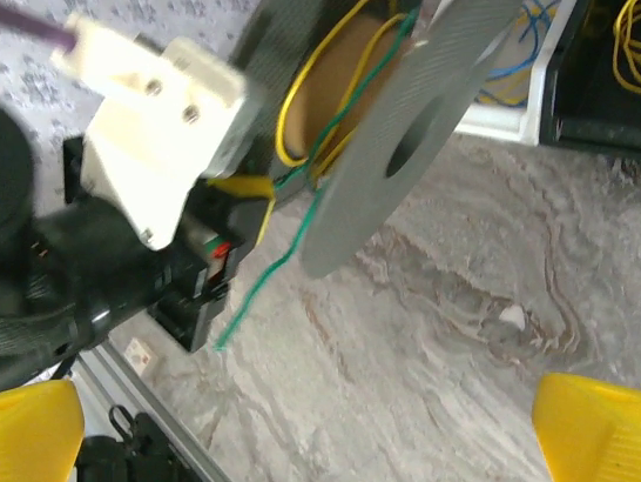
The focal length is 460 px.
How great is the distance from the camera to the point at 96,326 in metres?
0.179

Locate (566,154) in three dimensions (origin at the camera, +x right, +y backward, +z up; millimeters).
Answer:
(217, -409, 77)

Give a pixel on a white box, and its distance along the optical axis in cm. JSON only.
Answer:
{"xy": [537, 85], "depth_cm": 36.8}

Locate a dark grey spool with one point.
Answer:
(396, 144)

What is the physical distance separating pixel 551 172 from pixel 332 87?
269 mm

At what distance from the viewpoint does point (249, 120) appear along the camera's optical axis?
0.571ft

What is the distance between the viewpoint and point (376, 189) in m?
0.246

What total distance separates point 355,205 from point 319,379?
29.8cm

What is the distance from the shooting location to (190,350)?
0.218 m

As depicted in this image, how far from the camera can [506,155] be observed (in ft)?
1.439

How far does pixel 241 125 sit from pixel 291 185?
0.396 ft

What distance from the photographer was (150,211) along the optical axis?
0.591 ft

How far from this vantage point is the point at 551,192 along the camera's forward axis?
0.407 metres

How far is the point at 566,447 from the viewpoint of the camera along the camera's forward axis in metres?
0.083

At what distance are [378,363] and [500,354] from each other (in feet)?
0.372

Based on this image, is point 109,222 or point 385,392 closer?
point 109,222

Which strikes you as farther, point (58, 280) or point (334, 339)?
point (334, 339)

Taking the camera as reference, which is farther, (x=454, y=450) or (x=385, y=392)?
(x=385, y=392)

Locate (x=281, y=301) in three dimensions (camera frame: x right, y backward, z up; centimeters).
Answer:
(-4.6, -53.9, -7.0)
